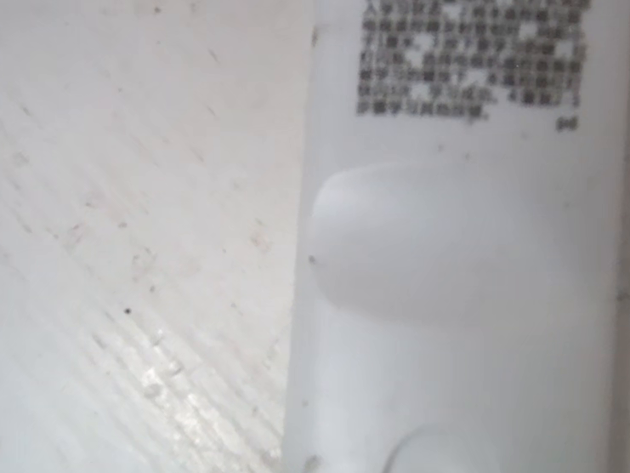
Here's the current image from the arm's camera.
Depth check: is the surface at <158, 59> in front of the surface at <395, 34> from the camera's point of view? No.
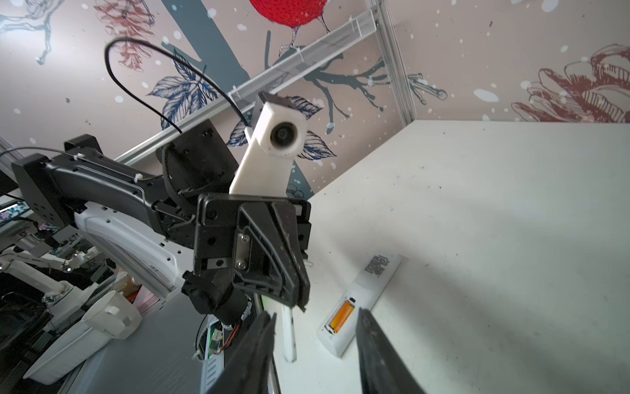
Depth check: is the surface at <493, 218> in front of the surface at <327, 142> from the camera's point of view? Yes.
